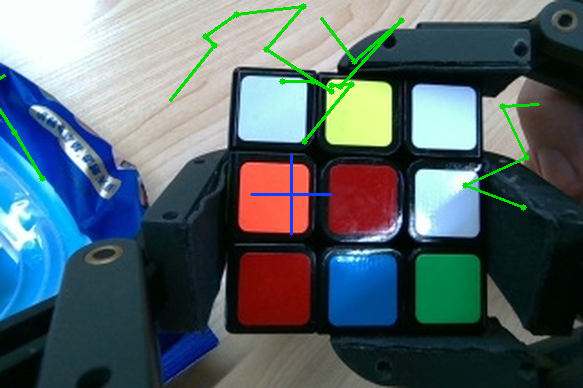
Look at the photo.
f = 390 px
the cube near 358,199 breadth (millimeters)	16
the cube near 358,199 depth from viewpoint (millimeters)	88
